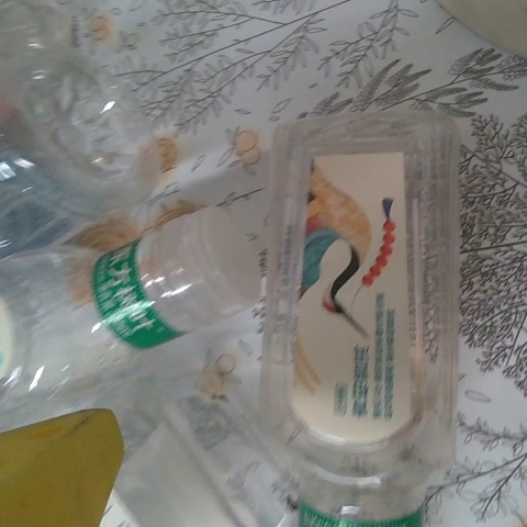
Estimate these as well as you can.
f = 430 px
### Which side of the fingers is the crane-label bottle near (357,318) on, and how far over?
Right by 0.007 m.

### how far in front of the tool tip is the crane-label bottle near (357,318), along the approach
0.026 m.

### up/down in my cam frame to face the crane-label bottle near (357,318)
Up.

